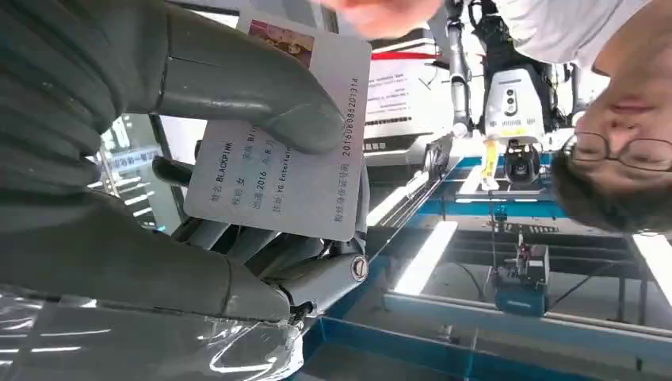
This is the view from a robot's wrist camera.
Q1. Check: the point at column 562, row 117 nearer than 3m to camera?
A1. yes

Q2. I'm trying to tell which is farther from the camera, the point at column 525, row 113 or the point at column 396, row 133.
A2. Looking at the point at column 525, row 113 and the point at column 396, row 133, the one further back is the point at column 396, row 133.

Q3. What's the distance to the point at column 549, row 203 from the camera position? No need to be exact.
A3. Seen from the camera, the point at column 549, row 203 lies at a depth of 3.9m.

Q4. Could you estimate how far the point at column 483, row 123 is from the camera? No need to be exact.
A4. The camera sees the point at column 483, row 123 at a depth of 1.8m.

Q5. Camera-to-point at column 150, row 214 range? No need to be exact.
A5. By my estimate, the point at column 150, row 214 is 3.3m from the camera.

Q6. In this picture, how far from the camera is the point at column 191, row 146? No need to be exact.
A6. From where the picture was taken, the point at column 191, row 146 is about 3.2m away.

Q7. Work out how far the point at column 396, row 133 is from the point at column 191, row 146. No need to be exact.
A7. From the point at column 396, row 133 to the point at column 191, row 146 it is 5.1m.

